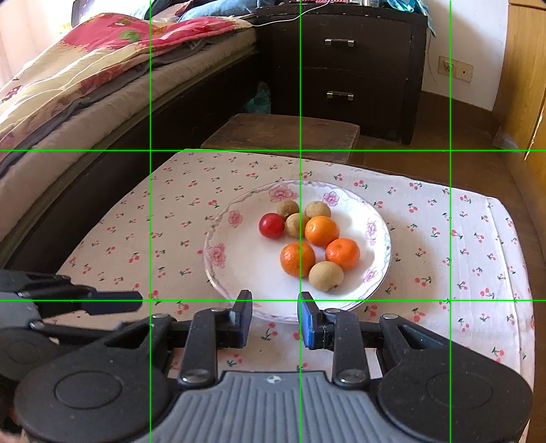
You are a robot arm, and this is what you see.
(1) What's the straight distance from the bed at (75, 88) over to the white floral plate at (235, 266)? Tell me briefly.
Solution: ~400 mm
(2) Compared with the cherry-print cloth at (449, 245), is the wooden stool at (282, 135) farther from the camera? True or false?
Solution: true
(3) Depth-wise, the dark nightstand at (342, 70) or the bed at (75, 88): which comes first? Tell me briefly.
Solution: That would be the bed.
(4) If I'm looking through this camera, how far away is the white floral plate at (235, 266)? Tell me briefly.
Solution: It's 266 mm away.
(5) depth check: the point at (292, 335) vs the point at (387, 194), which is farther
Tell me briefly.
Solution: It would be the point at (387, 194).
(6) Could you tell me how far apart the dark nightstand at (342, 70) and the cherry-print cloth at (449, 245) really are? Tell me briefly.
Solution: roughly 730 mm
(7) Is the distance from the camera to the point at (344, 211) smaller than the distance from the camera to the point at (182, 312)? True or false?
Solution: false
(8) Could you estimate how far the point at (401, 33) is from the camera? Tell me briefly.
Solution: The depth is 592 mm.
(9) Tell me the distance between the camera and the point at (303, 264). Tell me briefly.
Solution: Around 241 mm.
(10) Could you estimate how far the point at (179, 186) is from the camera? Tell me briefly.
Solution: Its depth is about 396 mm.
